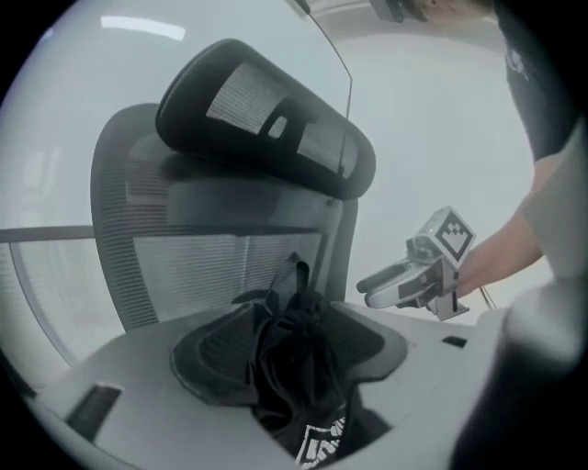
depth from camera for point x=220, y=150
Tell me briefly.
The range from the camera to point x=220, y=150 is 15.8 cm.

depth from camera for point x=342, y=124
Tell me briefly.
The range from the camera to point x=342, y=124 is 23.4 cm.

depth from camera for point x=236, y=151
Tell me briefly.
The range from the camera to point x=236, y=151 is 17.4 cm.

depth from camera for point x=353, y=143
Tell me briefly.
The range from the camera to point x=353, y=143 is 25.3 cm.

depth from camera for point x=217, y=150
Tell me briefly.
The range from the camera to point x=217, y=150 is 15.6 cm.

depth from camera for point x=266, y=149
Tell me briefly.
The range from the camera to point x=266, y=149 is 20.1 cm.

